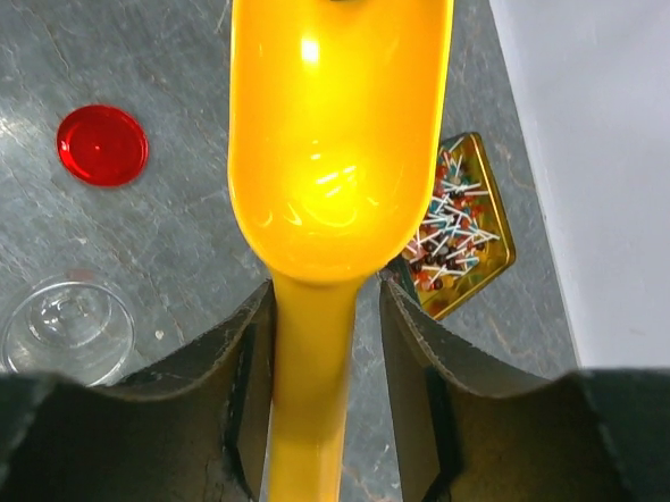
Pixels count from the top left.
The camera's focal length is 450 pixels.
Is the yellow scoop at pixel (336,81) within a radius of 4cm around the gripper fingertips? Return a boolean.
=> False
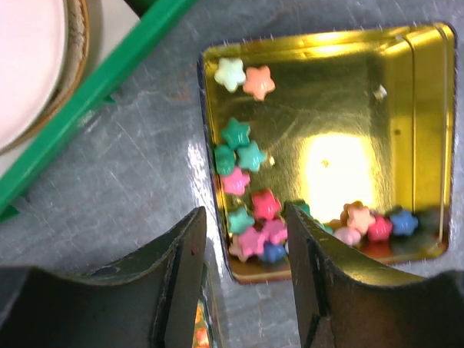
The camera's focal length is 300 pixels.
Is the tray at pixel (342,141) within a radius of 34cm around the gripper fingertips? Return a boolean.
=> True
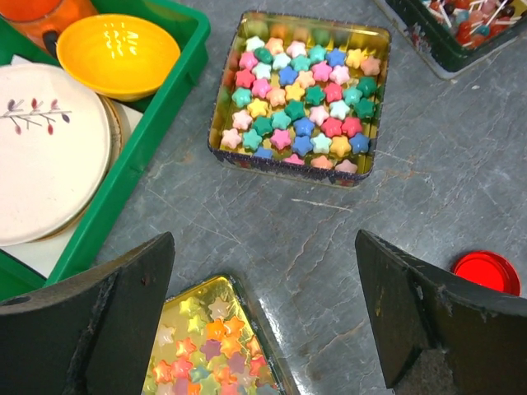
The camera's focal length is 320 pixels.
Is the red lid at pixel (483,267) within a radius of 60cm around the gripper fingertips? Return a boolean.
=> True
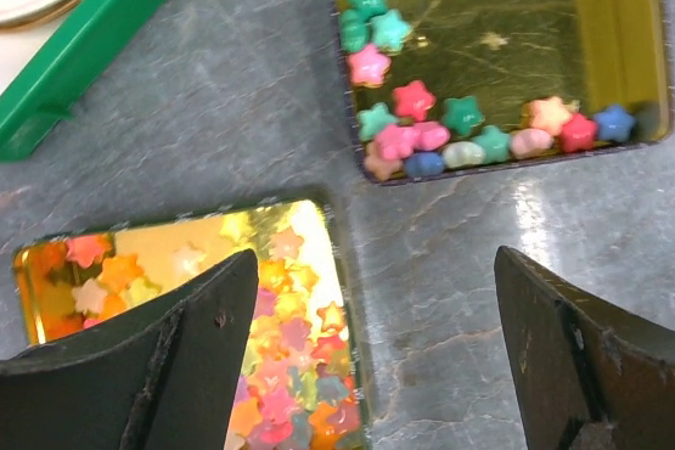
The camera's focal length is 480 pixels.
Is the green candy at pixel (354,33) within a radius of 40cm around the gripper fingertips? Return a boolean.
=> True
